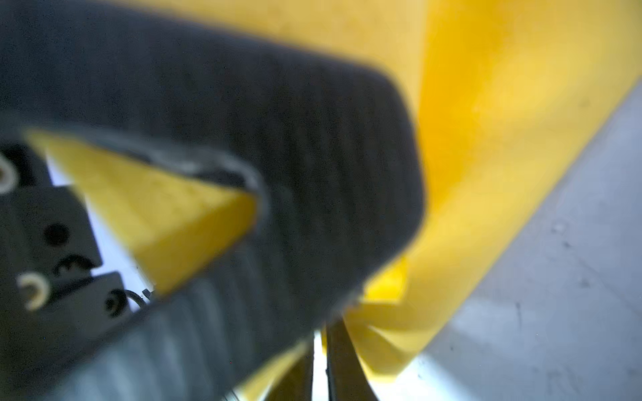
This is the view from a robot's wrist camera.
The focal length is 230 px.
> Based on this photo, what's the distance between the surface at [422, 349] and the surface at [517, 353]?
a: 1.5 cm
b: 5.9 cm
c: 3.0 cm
c
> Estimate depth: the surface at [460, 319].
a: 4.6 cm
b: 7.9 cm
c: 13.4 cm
b
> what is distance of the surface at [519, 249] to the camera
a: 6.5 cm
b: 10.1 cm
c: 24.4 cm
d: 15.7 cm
a
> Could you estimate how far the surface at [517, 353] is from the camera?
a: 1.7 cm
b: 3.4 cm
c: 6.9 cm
c
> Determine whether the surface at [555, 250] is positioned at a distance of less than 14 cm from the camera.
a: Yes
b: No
a
